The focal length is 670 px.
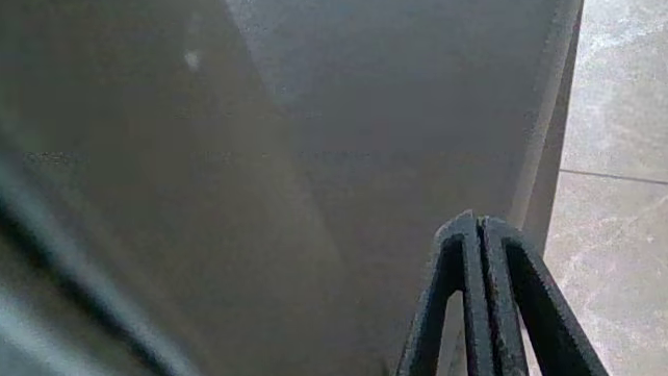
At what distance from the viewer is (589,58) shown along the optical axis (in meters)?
1.069

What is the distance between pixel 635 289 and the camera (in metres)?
0.787

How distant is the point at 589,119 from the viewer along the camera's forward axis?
987 millimetres

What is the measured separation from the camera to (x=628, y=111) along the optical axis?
984mm

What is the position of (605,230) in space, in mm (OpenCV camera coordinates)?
(362, 55, 852)

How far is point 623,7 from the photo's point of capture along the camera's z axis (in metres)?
1.141

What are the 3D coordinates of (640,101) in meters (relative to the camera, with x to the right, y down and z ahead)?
(0.473, -0.135, 0.995)

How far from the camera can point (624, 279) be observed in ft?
2.619

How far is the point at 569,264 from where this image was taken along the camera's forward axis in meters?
0.827

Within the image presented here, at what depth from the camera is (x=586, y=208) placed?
0.881m

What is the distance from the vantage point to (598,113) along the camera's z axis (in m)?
0.995
